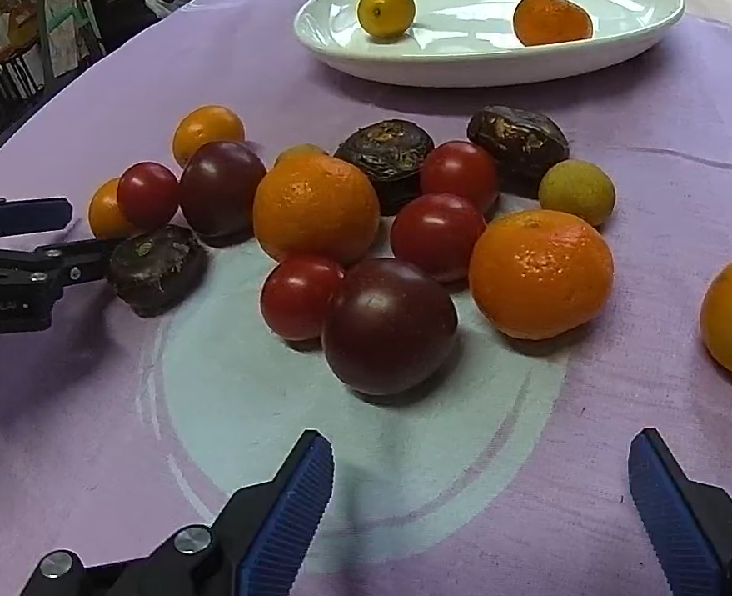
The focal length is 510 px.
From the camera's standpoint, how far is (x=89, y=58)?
1599 mm

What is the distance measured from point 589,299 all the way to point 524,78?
13.9 cm

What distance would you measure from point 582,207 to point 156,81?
14.59 inches

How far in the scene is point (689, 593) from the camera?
0.212ft

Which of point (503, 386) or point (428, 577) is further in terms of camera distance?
point (503, 386)

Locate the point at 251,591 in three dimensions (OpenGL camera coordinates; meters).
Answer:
(-0.021, -0.046, -0.072)

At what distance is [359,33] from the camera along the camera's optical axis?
32.6 cm

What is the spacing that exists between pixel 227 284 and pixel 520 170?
0.401 feet

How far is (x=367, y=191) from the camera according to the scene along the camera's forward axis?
176mm

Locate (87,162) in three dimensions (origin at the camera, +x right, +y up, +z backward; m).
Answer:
(-0.207, 0.095, -0.325)

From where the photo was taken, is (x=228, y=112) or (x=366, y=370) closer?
(x=366, y=370)

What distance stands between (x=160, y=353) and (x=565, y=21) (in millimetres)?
246

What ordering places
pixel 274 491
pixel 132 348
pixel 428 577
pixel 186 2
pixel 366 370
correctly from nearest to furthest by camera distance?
pixel 274 491, pixel 428 577, pixel 366 370, pixel 132 348, pixel 186 2

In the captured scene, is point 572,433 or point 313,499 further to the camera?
point 572,433

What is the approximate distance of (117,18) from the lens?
60.23 inches

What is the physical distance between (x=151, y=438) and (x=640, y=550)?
0.156 m

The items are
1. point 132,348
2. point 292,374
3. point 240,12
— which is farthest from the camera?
point 240,12

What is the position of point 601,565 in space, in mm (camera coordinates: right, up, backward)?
(55, -67, -105)

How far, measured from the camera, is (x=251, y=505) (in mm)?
91

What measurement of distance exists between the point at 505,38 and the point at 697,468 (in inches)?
10.59

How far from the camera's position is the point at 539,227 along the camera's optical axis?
0.141 m

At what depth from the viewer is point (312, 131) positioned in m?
0.262

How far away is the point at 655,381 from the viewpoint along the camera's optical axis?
0.432 feet
